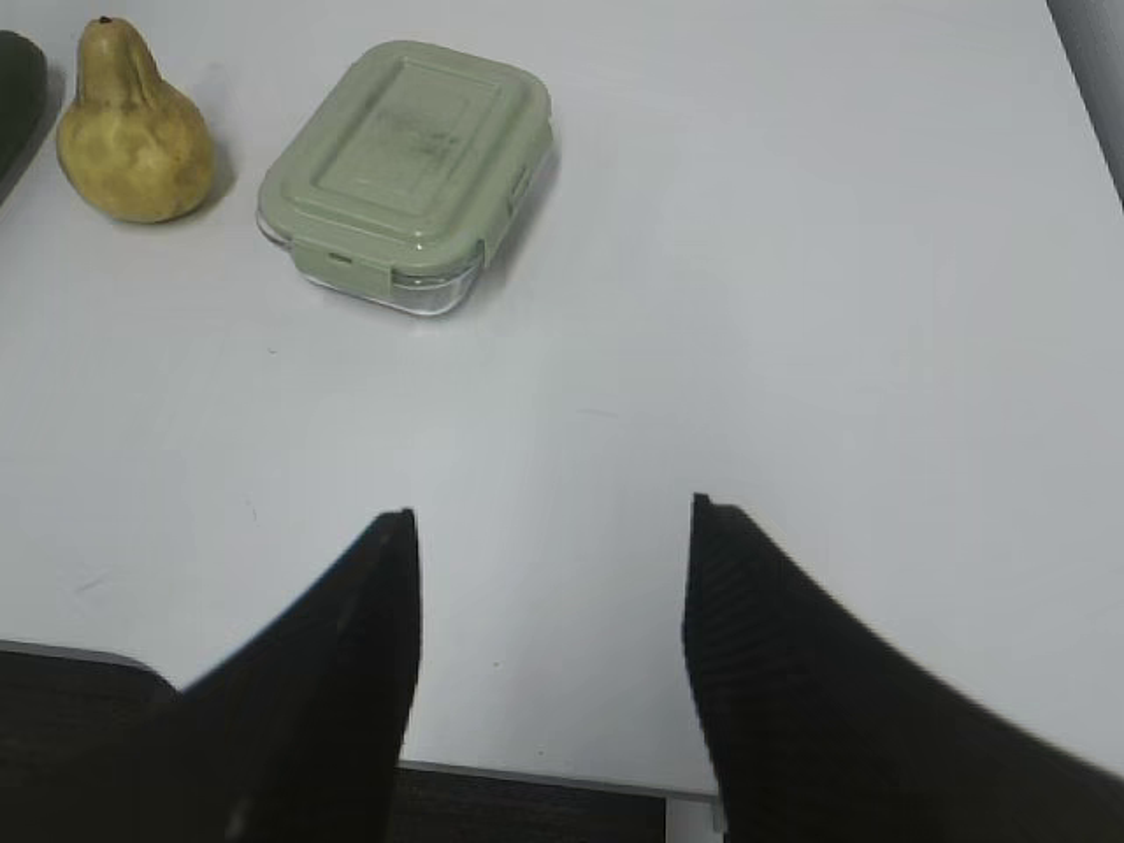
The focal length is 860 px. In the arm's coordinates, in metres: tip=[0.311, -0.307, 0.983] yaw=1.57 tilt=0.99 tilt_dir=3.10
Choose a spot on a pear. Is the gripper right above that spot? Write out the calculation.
Pear: pixel (134, 141)
Going straight down, the gripper lands at: (506, 789)
Gap right in the image ≈ -0.173 m
Gap up in the image ≈ 0.264 m
Image right, in the arm's axes = (cos(yaw), sin(yaw)) = (cos(1.57), sin(1.57)) = (0.001, 1.000)
Image up, in the arm's axes = (-sin(yaw), cos(yaw)) = (-1.000, 0.001)
Move = gap right * image right + gap up * image up = -0.173 * (0.001, 1.000) + 0.264 * (-1.000, 0.001) = (-0.264, -0.173) m
New position = tip + move = (0.311, -0.307) + (-0.264, -0.173) = (0.047, -0.480) m
Distance to move = sqrt((-0.264)^2 + (-0.173)^2) = 0.316 m
Lined up (within 0.02 m)? 0.316 >= 0.02, so no
